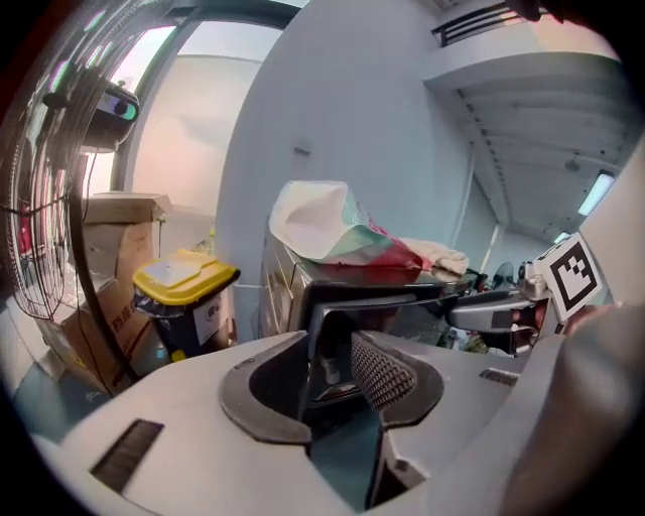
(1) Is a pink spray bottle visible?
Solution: no
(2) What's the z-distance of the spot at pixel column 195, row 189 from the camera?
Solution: 82.6 centimetres
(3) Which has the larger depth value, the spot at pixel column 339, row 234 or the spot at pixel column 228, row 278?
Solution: the spot at pixel column 228, row 278
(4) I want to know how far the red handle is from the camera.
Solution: I don't see a red handle.
